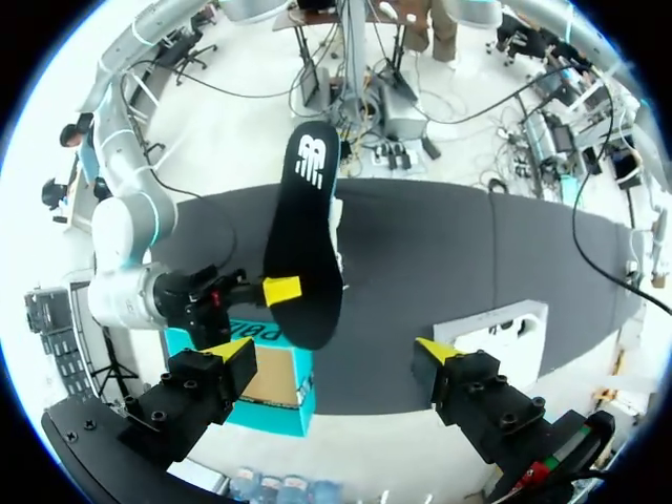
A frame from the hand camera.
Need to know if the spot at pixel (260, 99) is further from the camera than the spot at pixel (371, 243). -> yes
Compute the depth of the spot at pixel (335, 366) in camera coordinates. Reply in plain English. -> Its depth is about 580 mm.
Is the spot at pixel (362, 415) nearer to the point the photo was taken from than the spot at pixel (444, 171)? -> yes
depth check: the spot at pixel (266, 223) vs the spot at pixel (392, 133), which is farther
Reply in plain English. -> The spot at pixel (392, 133) sits farther back.
